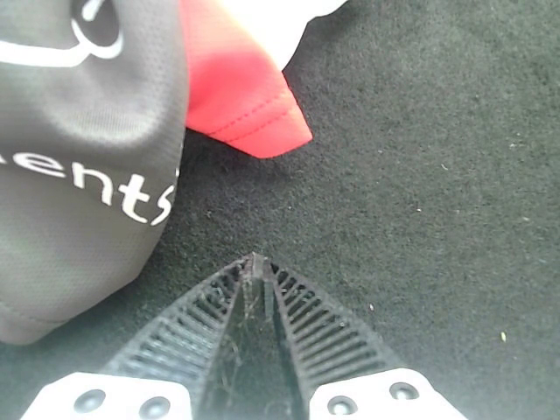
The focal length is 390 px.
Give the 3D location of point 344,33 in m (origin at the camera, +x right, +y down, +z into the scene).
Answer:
(0.019, -0.061, 0.138)

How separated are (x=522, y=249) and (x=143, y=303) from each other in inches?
4.91

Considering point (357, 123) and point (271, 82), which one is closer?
point (271, 82)

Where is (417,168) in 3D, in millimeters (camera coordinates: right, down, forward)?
(42, -14, 130)

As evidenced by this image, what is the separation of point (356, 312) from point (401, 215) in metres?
0.035

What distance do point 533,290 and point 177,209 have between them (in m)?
0.118

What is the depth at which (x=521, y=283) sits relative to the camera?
0.406 feet

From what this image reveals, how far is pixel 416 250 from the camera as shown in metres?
0.127

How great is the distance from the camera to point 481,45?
13.3 cm

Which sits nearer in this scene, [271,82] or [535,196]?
[271,82]

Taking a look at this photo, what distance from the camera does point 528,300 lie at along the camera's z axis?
123 mm

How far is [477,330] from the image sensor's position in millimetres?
123

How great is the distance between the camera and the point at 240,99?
0.322 ft

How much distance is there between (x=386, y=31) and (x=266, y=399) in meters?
0.129

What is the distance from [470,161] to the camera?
0.129 m

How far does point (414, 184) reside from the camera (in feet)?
0.426

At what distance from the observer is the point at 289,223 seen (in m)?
0.132

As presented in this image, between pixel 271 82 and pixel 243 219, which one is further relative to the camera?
pixel 243 219

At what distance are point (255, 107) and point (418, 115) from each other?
0.201 feet

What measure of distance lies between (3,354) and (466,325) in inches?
6.16

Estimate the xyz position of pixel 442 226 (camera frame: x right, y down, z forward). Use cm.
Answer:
(4.9, 0.5, 12.8)
